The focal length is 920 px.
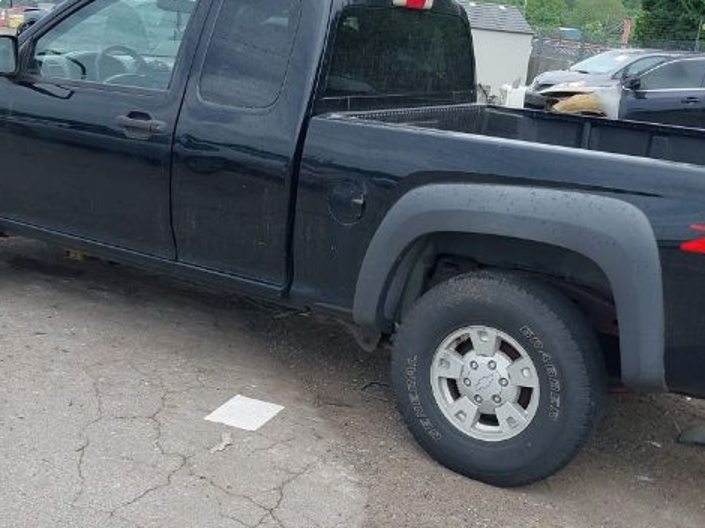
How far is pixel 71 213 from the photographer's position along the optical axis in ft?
15.3

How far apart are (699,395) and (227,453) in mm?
1854

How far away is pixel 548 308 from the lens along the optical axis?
11.2 feet

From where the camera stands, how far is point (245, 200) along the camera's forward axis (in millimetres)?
4057

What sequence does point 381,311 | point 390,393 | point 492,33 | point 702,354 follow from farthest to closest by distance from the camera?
1. point 492,33
2. point 390,393
3. point 381,311
4. point 702,354

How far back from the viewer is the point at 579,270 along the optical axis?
11.3 feet

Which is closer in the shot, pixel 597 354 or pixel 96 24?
pixel 597 354

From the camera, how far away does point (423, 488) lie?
3.62 meters

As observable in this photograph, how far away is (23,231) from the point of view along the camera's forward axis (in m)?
4.91

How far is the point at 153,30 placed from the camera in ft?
14.6

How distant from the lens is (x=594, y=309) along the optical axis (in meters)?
3.62

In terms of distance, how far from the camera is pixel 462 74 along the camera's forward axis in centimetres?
515

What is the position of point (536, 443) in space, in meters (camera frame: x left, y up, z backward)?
(-0.69, -0.68, -3.46)

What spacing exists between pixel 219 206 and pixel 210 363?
0.94m

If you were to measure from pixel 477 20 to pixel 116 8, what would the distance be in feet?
75.3

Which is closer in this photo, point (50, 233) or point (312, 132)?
point (312, 132)

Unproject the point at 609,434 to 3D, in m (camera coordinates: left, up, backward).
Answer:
(-1.21, -0.80, -4.30)

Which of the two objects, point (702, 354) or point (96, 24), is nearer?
point (702, 354)

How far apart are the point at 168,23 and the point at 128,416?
6.13 ft

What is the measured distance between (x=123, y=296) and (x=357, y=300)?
7.31 ft

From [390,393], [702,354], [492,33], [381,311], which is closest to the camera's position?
[702,354]

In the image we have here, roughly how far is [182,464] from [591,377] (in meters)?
1.62

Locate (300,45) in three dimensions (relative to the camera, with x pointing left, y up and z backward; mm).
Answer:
(227, 959, -4004)
